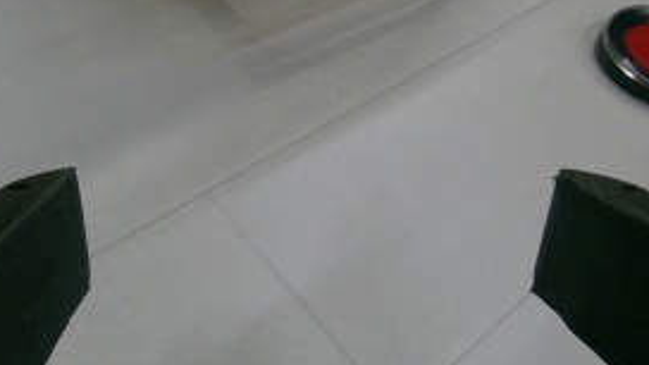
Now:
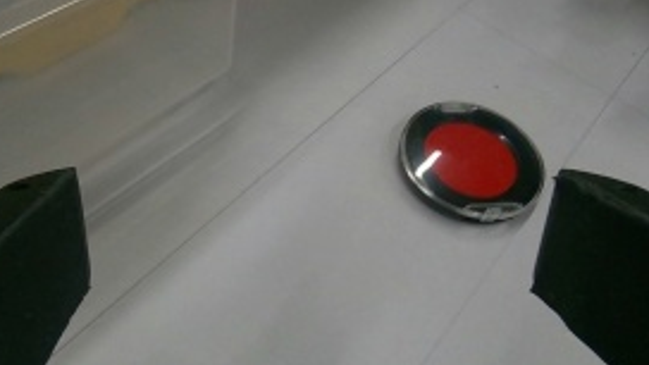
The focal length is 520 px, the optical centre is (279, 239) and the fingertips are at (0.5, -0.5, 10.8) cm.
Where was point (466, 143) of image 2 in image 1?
out of view
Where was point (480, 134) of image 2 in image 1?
out of view
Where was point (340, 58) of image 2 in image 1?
out of view
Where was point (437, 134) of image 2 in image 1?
[637, 32]
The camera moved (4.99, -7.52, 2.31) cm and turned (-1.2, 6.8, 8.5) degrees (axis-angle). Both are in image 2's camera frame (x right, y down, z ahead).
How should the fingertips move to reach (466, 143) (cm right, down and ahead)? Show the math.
In image 1: out of view, so can't triangulate
Depth by eye: about 22.3 cm
Right of the camera = (x - centre x) * depth / focal length = (466 - 279) * 22.3 / 520 = 8.0 cm
Down from the camera = (y - centre y) * depth / focal length = (143 - 239) * 22.3 / 520 = -4.1 cm
Offset = (right, down, depth) - fingertips = (8.0, -4.1, 22.3) - (0.5, -0.5, 10.8) = (7.5, -3.6, 11.5) cm
Would closing now pinch that exact spot? no
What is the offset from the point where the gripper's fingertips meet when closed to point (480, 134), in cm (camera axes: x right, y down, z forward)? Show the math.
In image 1: out of view, so can't triangulate
Depth by eye: about 22.7 cm
Right of the camera = (x - centre x) * depth / focal length = (480 - 279) * 22.7 / 520 = 8.8 cm
Down from the camera = (y - centre y) * depth / focal length = (134 - 239) * 22.7 / 520 = -4.6 cm
Offset = (right, down, depth) - fingertips = (8.8, -4.6, 22.7) - (0.5, -0.5, 10.8) = (8.3, -4.1, 11.9) cm
Would closing now pinch that exact spot? no
